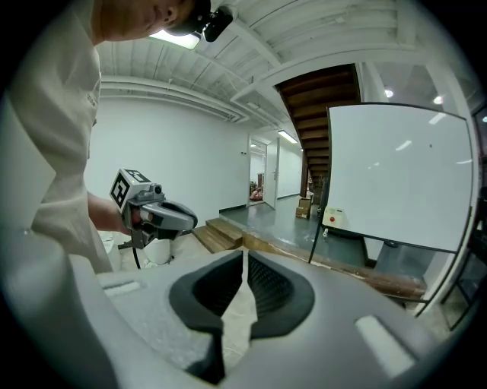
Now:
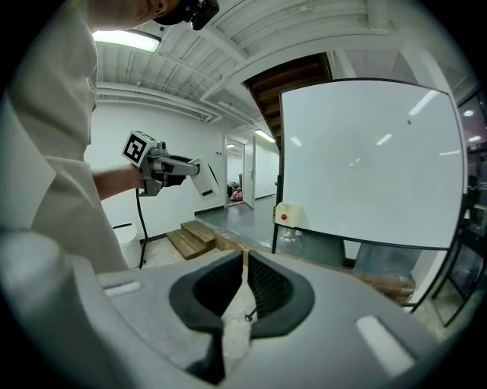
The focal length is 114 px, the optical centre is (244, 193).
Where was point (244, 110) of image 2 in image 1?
[270, 111]
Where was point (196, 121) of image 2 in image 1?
[223, 120]
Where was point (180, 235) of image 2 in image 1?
[207, 232]
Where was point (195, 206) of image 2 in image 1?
[219, 204]
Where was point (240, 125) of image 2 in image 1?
[264, 126]
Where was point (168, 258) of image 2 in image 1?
[195, 254]
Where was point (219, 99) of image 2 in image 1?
[248, 100]
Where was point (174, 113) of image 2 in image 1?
[202, 112]
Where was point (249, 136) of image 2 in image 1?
[273, 137]
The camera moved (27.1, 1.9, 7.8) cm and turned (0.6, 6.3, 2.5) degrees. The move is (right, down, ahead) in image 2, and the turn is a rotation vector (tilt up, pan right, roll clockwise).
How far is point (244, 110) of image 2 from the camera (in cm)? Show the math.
In image 1: (270, 111)
Lens distortion: too large to triangulate
Depth ≈ 241.9 cm
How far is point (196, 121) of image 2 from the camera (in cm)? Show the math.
In image 1: (223, 120)
Lens distortion: too large to triangulate
Depth ≈ 229.5 cm
